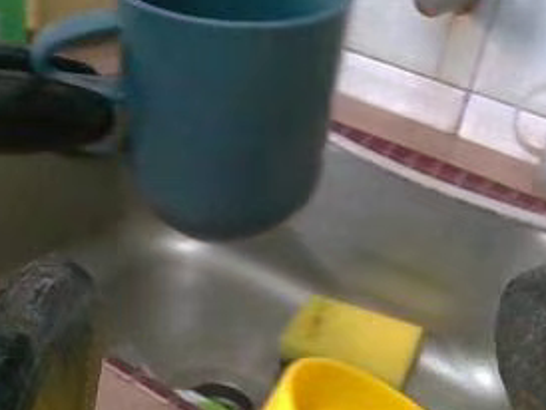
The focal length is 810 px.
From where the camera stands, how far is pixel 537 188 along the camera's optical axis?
0.576m

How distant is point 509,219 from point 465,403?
137mm

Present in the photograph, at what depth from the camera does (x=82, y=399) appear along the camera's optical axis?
0.090 meters

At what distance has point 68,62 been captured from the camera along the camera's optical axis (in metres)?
0.276

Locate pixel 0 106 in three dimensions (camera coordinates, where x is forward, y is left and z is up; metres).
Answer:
(0.256, 0.087, 0.031)

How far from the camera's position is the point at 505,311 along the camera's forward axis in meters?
0.101

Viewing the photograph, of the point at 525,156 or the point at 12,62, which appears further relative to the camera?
the point at 525,156

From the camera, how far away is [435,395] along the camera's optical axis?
586mm

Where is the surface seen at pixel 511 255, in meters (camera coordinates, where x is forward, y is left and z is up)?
(0.555, -0.163, -0.036)

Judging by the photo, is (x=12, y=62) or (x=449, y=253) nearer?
(x=12, y=62)

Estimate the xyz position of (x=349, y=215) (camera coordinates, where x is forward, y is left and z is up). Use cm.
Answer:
(62.3, -5.9, -0.9)

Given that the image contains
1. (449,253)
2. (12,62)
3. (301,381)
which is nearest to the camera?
(301,381)

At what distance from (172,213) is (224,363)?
1.096 feet

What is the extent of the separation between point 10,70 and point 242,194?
0.088m

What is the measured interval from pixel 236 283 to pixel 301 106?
42.2 centimetres

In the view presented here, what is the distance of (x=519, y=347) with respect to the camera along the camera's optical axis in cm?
9.5

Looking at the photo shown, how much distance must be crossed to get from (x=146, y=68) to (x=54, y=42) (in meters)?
0.033

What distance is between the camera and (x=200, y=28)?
0.246 metres

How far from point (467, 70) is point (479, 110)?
0.032m

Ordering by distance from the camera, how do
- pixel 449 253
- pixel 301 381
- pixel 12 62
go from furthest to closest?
pixel 449 253
pixel 12 62
pixel 301 381

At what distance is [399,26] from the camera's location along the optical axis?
2.157 ft

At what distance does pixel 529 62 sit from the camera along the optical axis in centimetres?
61.0
